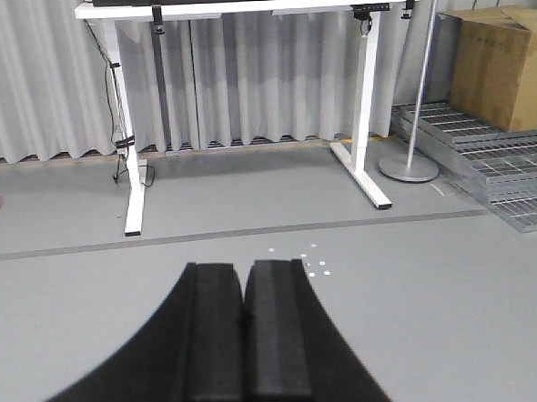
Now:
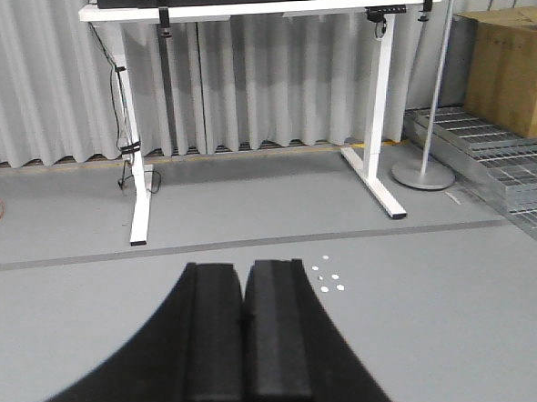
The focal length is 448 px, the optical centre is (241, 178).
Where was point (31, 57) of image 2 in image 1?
[27, 55]
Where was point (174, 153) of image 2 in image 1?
[167, 148]
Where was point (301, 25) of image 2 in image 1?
[291, 23]
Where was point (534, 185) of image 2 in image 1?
[514, 177]
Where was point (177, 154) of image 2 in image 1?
[170, 149]
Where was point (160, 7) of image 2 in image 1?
[153, 5]
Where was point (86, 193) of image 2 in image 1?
[82, 187]
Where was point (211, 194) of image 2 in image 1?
[204, 187]
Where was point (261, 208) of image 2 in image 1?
[252, 200]
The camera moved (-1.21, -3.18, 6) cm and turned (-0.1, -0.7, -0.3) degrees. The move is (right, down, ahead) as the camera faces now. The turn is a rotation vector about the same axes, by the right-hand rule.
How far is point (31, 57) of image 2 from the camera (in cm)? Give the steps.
Match in image 1: (27, 55)
Lens distortion: small
With the camera's turn undone = (27, 55) rotated by (0.1, 0.7, 0.3) degrees = (34, 54)
Shift in x = 34 - 31 = 3 px, too small to triangulate
Depth by eye ≈ 206.6 cm
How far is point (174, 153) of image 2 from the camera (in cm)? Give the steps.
Match in image 1: (167, 148)
Lens distortion: small
With the camera's turn undone = (167, 148) rotated by (0.1, 0.7, 0.3) degrees = (173, 147)
Shift in y = 147 - 153 = -6 px, too small to triangulate
Depth by eye ≈ 233.2 cm
